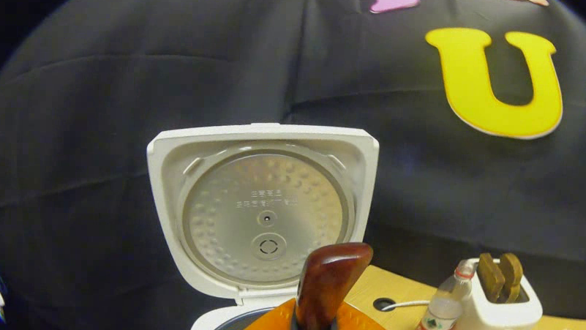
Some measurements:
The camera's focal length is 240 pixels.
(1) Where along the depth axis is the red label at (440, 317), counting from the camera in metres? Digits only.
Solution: 0.239
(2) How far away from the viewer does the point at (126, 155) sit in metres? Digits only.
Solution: 0.514
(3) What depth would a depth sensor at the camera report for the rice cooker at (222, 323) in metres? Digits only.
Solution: 0.224
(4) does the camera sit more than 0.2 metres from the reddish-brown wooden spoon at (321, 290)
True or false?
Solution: false
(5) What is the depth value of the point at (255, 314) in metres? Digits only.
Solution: 0.256
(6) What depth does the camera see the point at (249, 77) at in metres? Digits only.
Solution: 0.754
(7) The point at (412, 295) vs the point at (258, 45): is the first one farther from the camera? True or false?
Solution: false
